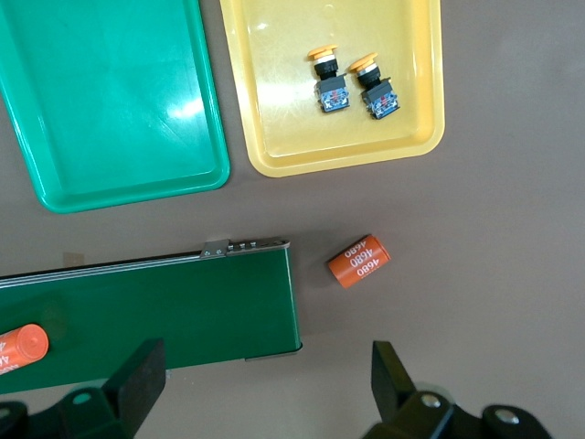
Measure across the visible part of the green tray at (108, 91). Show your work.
Physical span ~ 25.0 cm
Edge pixels: (8, 111), (211, 77)
Apparent span = sqrt((211 - 8)**2 + (111 - 77)**2) = 206 px
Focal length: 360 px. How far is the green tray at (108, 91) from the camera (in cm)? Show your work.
Distance = focal length * physical span / apparent span = 360 * 25.0 / 206 = 43.7 cm
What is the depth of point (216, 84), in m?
0.458
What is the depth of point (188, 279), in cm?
45.0
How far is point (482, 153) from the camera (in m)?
0.507
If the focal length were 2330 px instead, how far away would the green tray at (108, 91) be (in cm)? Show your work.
Distance = focal length * physical span / apparent span = 2330 * 25.0 / 206 = 282.8 cm
